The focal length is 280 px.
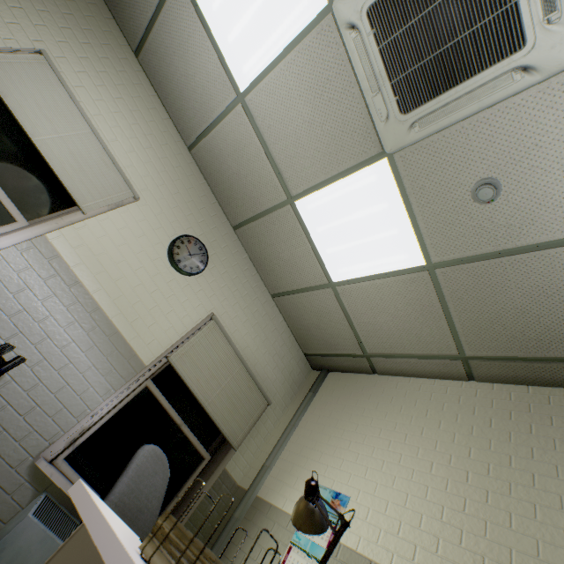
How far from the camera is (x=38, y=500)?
1884 mm

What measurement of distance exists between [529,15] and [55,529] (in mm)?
4087

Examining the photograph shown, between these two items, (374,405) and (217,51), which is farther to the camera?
(374,405)

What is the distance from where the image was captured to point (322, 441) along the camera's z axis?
9.71 feet

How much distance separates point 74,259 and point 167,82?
2020 millimetres

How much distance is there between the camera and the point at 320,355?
387cm

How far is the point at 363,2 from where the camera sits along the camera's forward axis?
171 centimetres

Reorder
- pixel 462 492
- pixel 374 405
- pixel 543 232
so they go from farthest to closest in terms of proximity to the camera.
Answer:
1. pixel 374 405
2. pixel 462 492
3. pixel 543 232

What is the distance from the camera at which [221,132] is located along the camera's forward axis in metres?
2.85

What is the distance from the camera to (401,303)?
273cm

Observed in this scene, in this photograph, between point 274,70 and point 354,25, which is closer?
point 354,25

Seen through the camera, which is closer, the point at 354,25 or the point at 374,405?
the point at 354,25

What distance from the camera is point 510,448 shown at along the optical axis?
83.3 inches

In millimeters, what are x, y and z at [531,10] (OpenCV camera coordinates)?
(1230, -1339, 1389)

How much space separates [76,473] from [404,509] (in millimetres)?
2511

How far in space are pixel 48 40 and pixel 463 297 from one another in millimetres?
4153

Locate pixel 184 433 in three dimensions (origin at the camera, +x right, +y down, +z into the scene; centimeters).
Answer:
(-97, 150, 280)

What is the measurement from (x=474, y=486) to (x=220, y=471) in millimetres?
2222

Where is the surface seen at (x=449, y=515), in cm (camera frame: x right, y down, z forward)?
(116, 161, 195)

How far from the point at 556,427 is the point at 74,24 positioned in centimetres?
526

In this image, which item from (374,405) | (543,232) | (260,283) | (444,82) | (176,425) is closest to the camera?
(444,82)

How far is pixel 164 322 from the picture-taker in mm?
2729

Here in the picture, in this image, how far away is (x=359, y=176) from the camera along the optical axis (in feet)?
7.64
